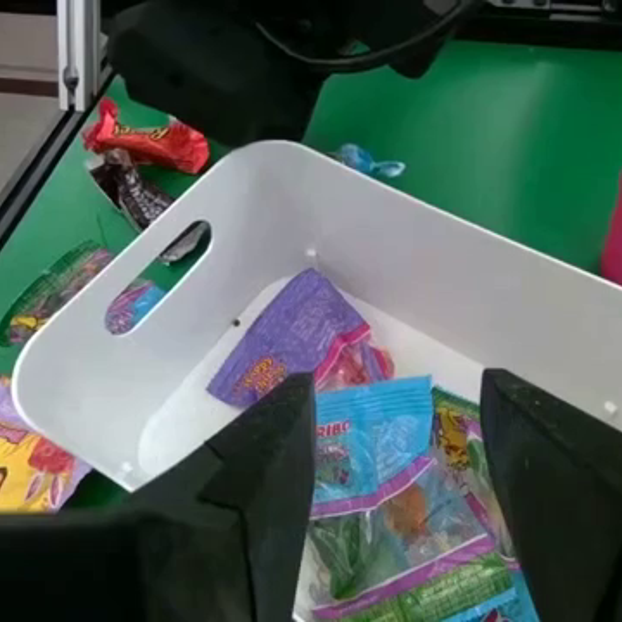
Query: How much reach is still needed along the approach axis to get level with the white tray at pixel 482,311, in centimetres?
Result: Roughly 10.7 cm ahead of the tips.
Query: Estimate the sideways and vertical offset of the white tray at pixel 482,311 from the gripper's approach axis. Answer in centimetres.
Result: Move the gripper 4.6 cm to the right and 2.1 cm down.
